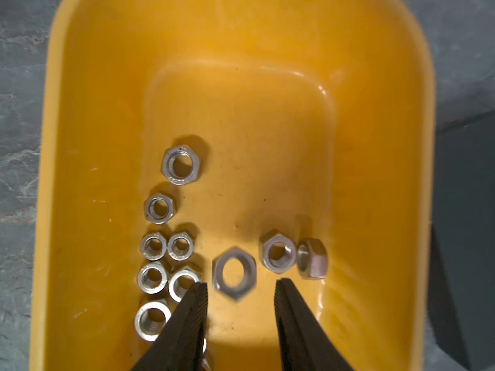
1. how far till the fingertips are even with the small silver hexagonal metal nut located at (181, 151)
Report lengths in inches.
about 2.6 in
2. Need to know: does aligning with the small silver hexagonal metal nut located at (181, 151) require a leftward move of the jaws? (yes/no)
yes
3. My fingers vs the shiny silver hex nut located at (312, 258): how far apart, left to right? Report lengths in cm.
right 4.5 cm
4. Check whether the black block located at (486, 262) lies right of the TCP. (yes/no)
yes
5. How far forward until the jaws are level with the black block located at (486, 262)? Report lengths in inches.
about 1.9 in
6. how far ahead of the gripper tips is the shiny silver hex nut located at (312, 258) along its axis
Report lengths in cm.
about 3.8 cm
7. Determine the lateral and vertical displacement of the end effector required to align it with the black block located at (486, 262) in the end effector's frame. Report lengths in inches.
right 6.9 in / down 1.0 in
